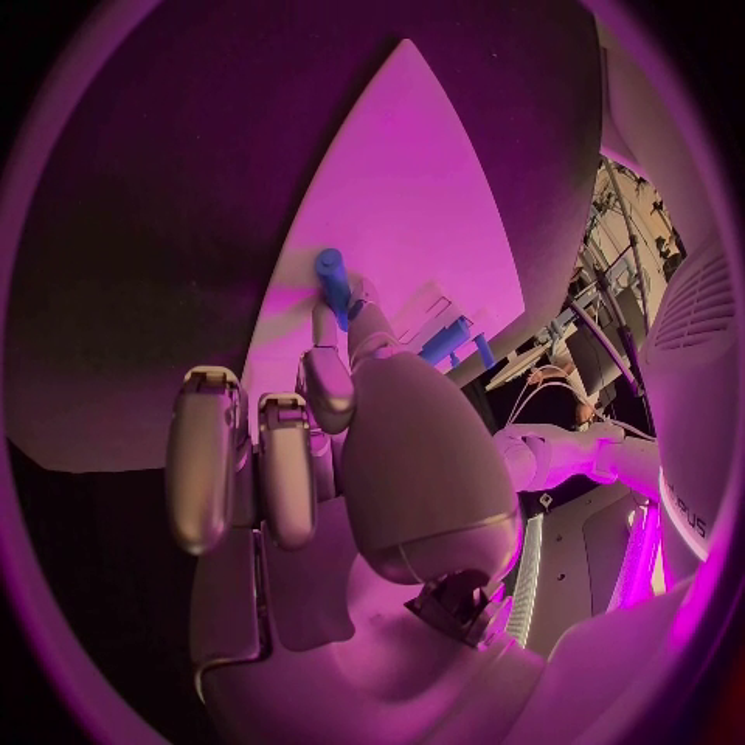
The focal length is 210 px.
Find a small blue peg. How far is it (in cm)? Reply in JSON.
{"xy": [331, 275], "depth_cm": 9.9}
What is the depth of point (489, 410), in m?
2.144
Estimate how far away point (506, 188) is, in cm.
10.0
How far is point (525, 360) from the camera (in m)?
1.445
